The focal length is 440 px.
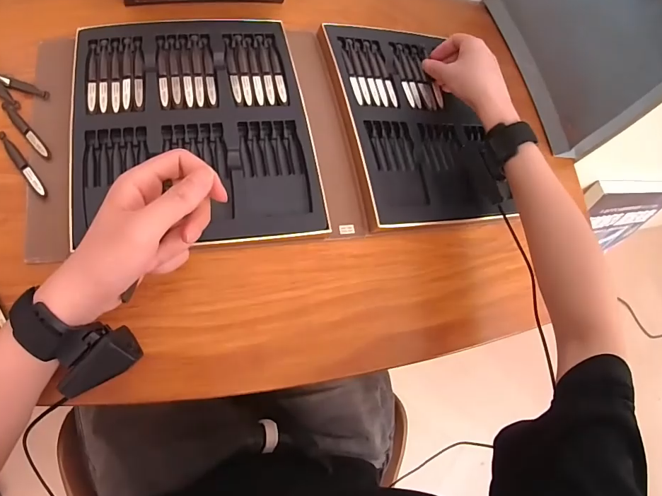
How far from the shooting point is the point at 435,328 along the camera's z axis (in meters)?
0.438

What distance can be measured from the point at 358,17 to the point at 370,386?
1.599 feet

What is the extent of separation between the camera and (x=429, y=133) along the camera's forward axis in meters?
0.470

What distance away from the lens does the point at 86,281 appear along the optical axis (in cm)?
23.6

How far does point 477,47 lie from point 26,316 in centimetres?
48.9

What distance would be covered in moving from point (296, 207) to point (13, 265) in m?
0.257

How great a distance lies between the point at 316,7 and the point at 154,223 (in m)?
0.389

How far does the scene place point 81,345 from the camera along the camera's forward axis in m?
0.261

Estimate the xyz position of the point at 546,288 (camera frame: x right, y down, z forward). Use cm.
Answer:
(21.2, 4.0, 38.2)

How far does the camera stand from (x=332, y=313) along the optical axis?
389 millimetres

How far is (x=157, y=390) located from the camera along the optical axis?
32.2 cm

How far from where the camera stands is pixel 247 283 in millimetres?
372

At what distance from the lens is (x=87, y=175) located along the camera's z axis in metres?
0.327

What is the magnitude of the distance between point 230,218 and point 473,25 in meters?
0.492

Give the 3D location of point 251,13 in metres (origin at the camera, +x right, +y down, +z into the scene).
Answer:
(-0.079, -0.276, 0.456)

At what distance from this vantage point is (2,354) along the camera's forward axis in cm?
22.7

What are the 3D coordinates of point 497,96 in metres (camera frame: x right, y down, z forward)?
(0.176, -0.144, 0.399)
